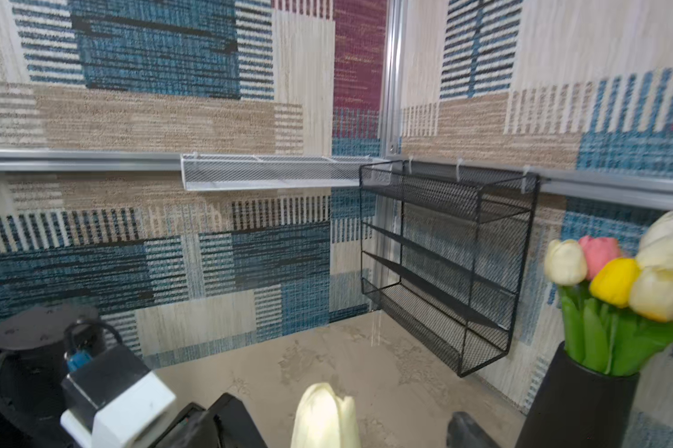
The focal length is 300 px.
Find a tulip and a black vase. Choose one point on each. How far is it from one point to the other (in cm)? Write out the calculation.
Tulip: pixel (325, 440), depth: about 13.2 cm
Black vase: pixel (570, 438), depth: about 33.8 cm
Offset in the image plane: about 29.3 cm
Depth offset = 33.8 - 13.2 = 20.6 cm
Distance = sqrt(offset in the image plane^2 + depth offset^2) = sqrt(29.3^2 + 20.6^2) = 35.8 cm
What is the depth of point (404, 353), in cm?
69.1
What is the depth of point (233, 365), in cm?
64.8
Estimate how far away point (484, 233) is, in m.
0.593
